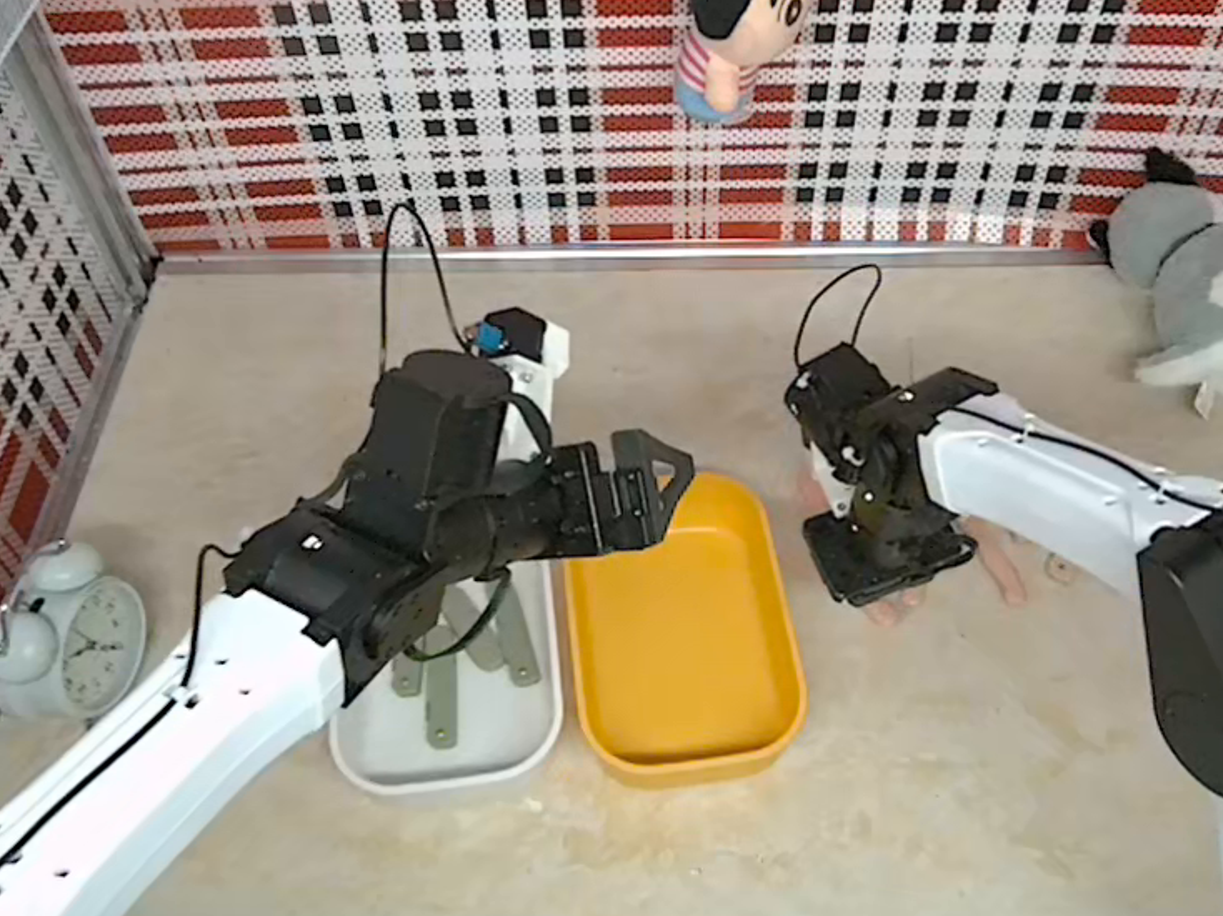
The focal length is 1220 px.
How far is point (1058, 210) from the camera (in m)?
1.255
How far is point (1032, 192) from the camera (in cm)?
124.8
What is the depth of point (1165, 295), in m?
1.132
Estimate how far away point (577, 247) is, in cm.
130.1
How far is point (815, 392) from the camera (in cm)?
83.0
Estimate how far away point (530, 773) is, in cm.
83.7
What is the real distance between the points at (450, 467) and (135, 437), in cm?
62.4
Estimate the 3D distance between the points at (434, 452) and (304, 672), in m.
0.119
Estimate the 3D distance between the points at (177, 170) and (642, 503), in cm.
73.8
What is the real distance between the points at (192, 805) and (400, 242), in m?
0.860
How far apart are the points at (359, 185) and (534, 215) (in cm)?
17.9
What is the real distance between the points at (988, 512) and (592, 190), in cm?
67.3
